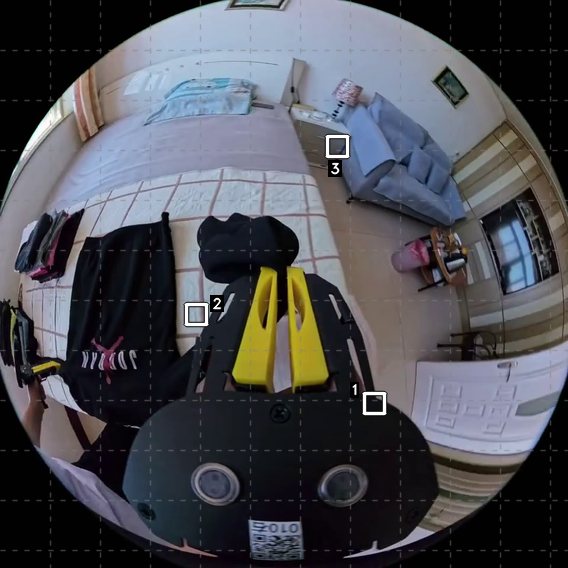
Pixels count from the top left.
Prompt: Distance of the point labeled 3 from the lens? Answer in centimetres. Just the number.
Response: 126.1

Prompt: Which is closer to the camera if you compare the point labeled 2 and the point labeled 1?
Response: point labeled 1

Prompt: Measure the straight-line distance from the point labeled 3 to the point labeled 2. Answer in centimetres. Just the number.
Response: 191.3

